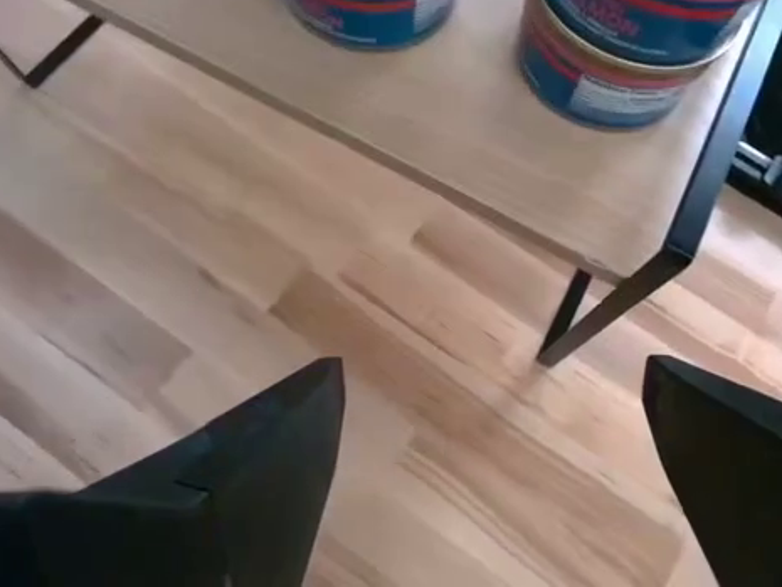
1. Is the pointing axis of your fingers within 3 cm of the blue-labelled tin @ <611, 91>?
No
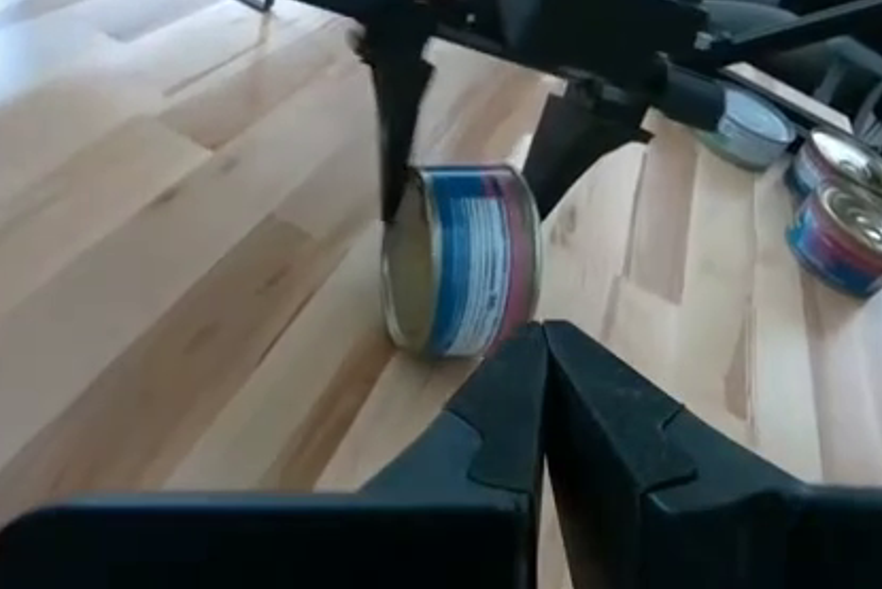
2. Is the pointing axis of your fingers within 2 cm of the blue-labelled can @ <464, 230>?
No
